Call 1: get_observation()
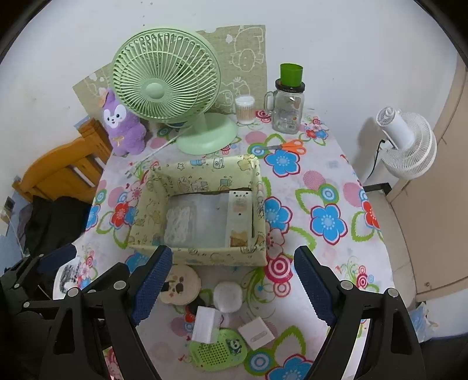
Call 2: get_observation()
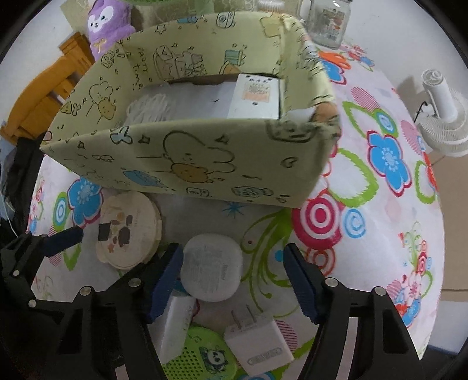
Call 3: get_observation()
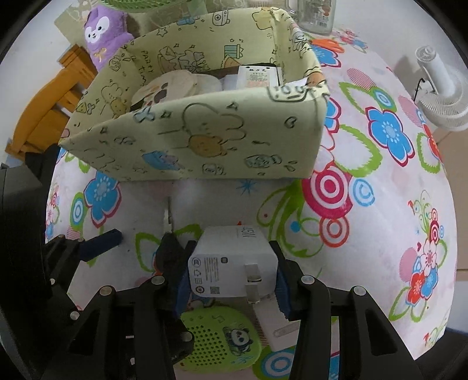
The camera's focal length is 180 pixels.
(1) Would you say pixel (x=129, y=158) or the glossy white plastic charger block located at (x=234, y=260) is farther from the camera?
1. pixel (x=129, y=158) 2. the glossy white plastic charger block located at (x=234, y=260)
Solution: 1. pixel (x=129, y=158)
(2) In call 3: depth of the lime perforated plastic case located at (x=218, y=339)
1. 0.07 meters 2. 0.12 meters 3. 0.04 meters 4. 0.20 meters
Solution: 2. 0.12 meters
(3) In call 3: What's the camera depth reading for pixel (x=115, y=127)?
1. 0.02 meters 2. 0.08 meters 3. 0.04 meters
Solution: 2. 0.08 meters
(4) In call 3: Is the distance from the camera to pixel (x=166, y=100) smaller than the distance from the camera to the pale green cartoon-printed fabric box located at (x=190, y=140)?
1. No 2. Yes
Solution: 1. No
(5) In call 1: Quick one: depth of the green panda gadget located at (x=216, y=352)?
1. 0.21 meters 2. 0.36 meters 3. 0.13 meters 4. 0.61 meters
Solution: 1. 0.21 meters
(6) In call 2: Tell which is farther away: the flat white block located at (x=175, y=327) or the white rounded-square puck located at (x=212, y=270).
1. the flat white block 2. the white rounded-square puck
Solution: 2. the white rounded-square puck
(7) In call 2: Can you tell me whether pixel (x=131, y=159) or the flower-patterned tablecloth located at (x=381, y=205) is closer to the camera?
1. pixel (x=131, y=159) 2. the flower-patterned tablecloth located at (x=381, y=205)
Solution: 1. pixel (x=131, y=159)
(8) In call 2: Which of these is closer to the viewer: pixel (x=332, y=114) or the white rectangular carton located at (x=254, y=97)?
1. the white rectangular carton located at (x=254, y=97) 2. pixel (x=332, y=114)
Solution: 2. pixel (x=332, y=114)
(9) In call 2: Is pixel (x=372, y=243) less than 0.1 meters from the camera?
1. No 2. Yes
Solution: 1. No
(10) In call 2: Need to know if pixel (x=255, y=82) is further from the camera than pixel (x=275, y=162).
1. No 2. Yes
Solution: 2. Yes
